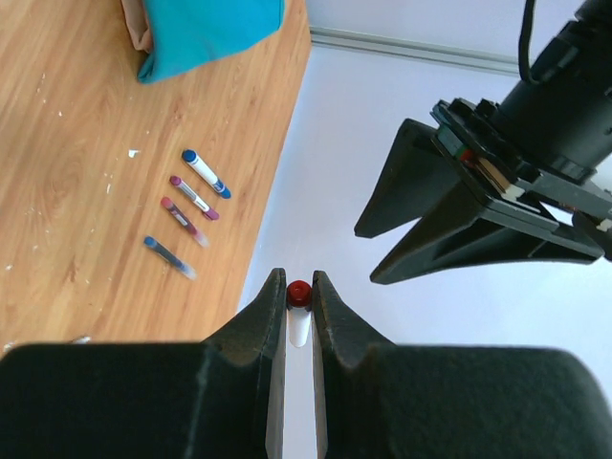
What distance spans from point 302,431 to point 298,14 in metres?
0.829

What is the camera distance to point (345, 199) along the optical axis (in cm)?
83.1

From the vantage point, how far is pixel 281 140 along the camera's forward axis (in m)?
0.815

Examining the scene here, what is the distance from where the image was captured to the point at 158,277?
0.436 metres

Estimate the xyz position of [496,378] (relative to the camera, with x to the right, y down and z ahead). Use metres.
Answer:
(0.017, 0.013, 0.032)

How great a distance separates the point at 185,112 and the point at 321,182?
1.536 feet

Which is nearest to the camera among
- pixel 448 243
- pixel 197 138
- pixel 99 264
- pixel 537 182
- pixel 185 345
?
pixel 185 345

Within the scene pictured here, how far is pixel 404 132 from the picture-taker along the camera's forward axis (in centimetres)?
22.0

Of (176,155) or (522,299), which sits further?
(522,299)

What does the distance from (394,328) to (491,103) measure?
63.3cm

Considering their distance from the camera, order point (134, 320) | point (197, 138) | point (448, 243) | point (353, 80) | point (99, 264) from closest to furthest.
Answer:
point (448, 243) < point (99, 264) < point (134, 320) < point (197, 138) < point (353, 80)

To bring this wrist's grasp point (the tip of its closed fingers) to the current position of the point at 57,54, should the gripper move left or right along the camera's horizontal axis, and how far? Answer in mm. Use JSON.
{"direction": "left", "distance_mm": 156}

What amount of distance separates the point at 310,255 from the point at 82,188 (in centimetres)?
56.3

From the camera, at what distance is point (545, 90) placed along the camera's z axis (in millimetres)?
170

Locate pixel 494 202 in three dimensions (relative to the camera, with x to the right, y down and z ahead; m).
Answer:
(0.083, -0.011, 0.161)

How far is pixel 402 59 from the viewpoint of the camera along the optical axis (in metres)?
0.887

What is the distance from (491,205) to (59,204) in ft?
0.935

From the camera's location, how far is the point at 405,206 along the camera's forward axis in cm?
24.3

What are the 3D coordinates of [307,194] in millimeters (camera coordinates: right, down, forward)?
(9, -74, 843)

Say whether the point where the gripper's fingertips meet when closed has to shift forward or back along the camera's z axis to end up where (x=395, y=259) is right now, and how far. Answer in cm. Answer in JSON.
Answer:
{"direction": "forward", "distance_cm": 5.6}

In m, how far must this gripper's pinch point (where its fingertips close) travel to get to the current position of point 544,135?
0.137

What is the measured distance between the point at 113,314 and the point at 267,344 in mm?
348

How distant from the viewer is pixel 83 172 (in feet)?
0.945

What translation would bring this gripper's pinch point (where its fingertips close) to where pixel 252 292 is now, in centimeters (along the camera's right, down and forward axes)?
(-10.3, 12.1, 66.0)

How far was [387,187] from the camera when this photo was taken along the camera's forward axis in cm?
23.1

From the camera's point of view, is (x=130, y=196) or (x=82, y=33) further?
(x=130, y=196)
